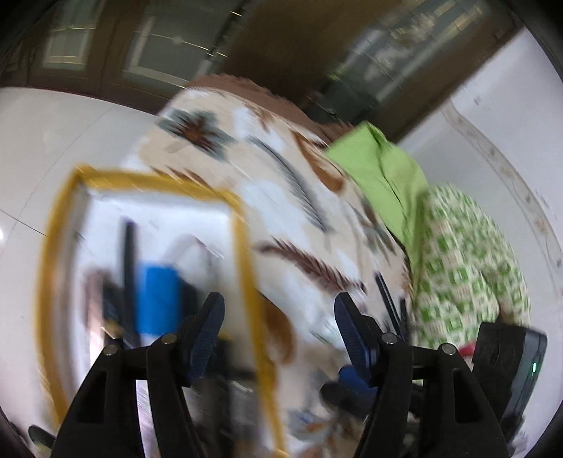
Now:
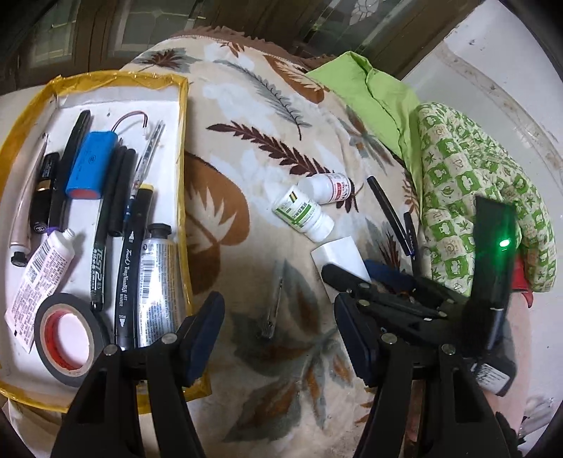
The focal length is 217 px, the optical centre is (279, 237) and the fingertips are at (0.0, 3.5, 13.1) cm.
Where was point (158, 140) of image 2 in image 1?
[219, 276]
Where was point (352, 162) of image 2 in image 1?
[364, 263]
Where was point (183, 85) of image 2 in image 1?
[236, 206]
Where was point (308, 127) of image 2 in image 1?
[332, 232]
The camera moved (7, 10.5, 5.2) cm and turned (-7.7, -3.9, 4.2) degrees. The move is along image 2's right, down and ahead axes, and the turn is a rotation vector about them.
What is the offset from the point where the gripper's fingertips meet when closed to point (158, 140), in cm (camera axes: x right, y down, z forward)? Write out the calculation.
In image 1: (219, 276)
Lens distortion: too large to triangulate
Estimated depth: about 17.2 cm
Right of the camera: about -11.8 cm
Down from the camera: about -9.4 cm
Offset = (right, down, depth) - fingertips = (-11.8, -9.4, 17.2) - (0.0, 3.5, 13.1) = (-11.8, -12.9, 4.1) cm
Would closing now pinch that exact spot? no
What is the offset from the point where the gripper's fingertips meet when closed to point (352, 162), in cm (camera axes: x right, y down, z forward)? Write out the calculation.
In image 1: (364, 263)
Lens distortion: too large to triangulate
Estimated depth: about 31.4 cm
Right of the camera: about 11.5 cm
Down from the camera: about -11.8 cm
Offset = (right, down, depth) - fingertips = (11.5, -11.8, 31.4) - (0.0, 3.5, 13.1) = (11.5, -15.3, 18.3) cm
Would closing now pinch that exact spot? no
